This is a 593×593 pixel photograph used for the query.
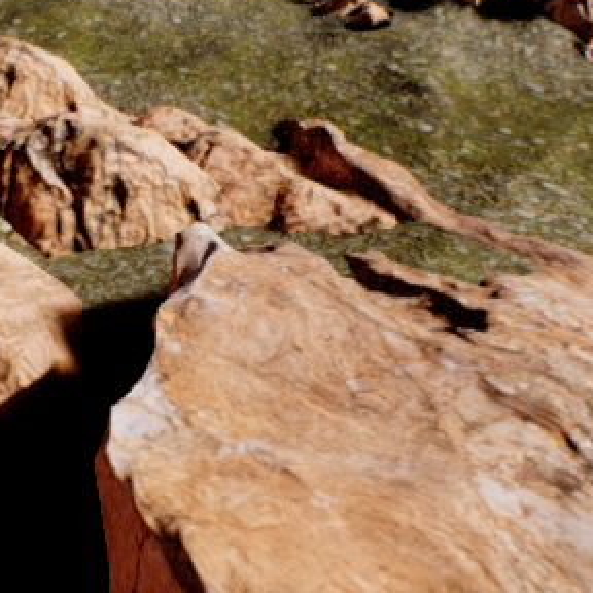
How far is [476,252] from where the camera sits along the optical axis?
41.0 m

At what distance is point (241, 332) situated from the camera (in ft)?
79.5

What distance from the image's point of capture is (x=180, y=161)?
4168 cm

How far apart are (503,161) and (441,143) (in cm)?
486

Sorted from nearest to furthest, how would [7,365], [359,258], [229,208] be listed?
1. [7,365]
2. [359,258]
3. [229,208]

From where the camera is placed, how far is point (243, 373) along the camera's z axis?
70.6 ft

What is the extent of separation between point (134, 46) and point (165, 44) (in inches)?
132

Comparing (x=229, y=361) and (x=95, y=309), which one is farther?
(x=95, y=309)

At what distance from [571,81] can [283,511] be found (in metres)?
63.3

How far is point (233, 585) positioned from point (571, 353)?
17.9 meters

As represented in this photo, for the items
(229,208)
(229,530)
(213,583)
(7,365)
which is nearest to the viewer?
(213,583)

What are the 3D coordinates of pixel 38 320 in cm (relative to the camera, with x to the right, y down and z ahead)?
(-1225, 111, 2965)

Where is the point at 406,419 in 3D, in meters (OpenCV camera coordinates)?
(3.28, 3.80, 21.92)

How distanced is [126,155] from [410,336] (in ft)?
71.7

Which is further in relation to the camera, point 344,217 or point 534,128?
point 534,128

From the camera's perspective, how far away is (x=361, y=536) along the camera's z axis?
15120 millimetres

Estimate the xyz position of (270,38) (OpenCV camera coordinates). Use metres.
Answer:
(-3.07, -28.36, 71.37)

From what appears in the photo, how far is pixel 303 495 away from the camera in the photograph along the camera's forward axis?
52.7 ft

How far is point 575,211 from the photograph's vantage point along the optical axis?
47550 millimetres

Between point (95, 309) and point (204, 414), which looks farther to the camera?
point (95, 309)

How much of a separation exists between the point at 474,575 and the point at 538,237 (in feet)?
106

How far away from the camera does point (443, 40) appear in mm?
71183

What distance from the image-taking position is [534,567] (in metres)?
16.8
